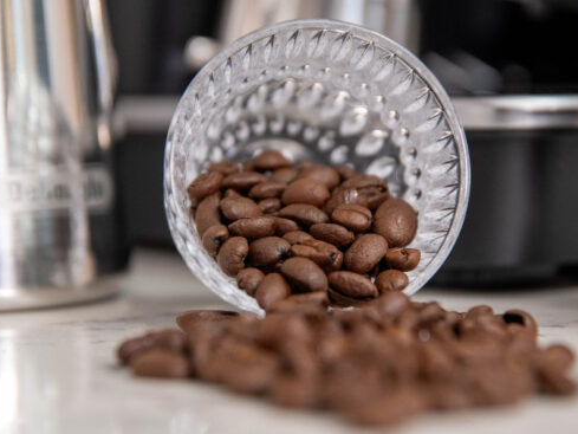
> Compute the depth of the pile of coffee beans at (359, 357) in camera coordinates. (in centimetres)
28.6
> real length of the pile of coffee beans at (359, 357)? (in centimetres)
9.8
